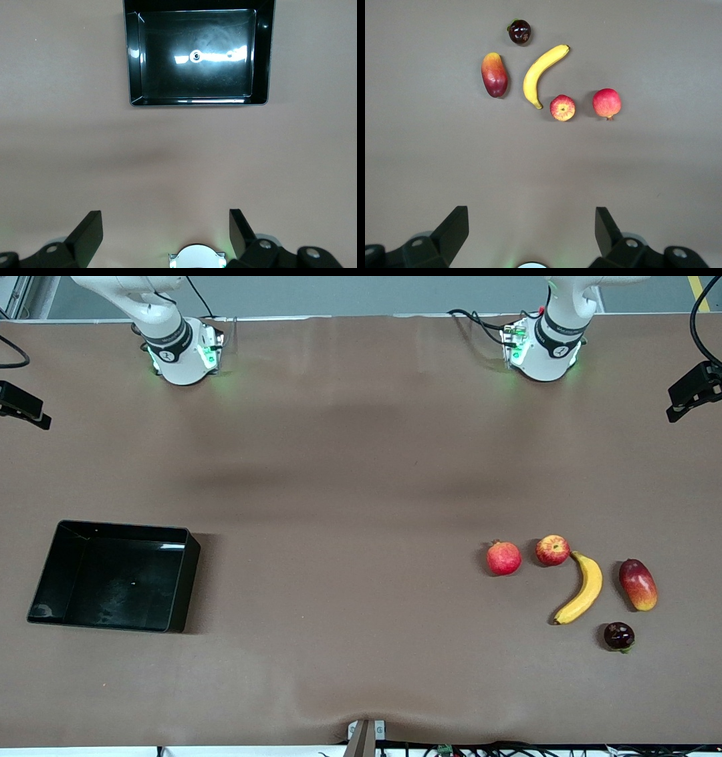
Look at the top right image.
> Robot, is the apple at pixel (562,108) under 24 cm from your finger tips? Reply YES or NO.
NO
